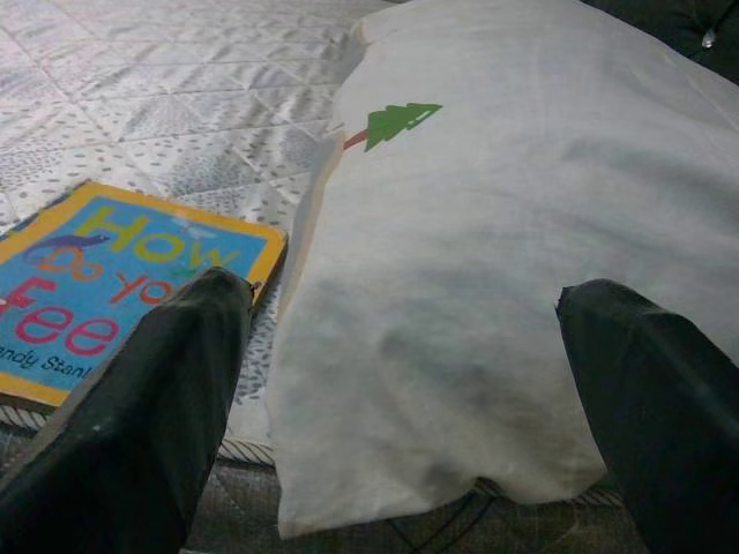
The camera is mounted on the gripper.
Question: From the camera, how far is the spot at (576,209)? Roughly is fine.
Answer: roughly 203 millimeters

Question: From the camera, how far is the spot at (606,417)? Roughly is fine.
Answer: roughly 84 millimeters

Question: Camera-wise, the spot at (246,196) or the spot at (87,77), which is closer?
Answer: the spot at (246,196)

Question: Range to the spot at (364,66)? Roughly is fine.
Answer: roughly 368 millimeters

Question: Depth estimate for the spot at (606,331), please. Roughly is fine.
Answer: roughly 82 millimeters

Question: Estimate depth: the spot at (299,104). Roughly is fine.
Answer: roughly 592 millimeters

Question: Compute the norm of the vector from the spot at (576,209) to the spot at (299,104). Roughly is fine.
Answer: roughly 468 millimeters

Question: Say how far the spot at (606,331) is from the spot at (606,417). Roughly is fine.
Answer: roughly 16 millimeters

